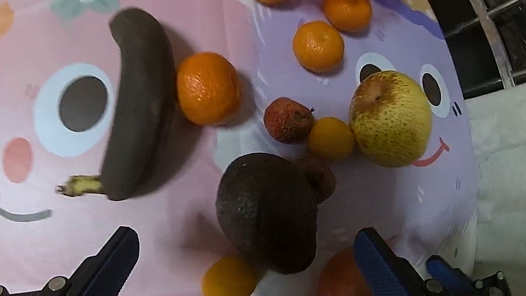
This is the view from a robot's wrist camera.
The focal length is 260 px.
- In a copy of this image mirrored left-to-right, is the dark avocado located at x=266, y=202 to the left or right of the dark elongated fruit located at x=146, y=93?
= left
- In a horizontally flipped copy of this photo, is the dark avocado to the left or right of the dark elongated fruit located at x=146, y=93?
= left
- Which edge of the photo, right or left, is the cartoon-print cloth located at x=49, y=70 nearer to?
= left
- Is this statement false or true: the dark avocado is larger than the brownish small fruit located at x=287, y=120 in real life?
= true
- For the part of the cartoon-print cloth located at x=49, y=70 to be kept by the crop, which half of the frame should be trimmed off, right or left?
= right
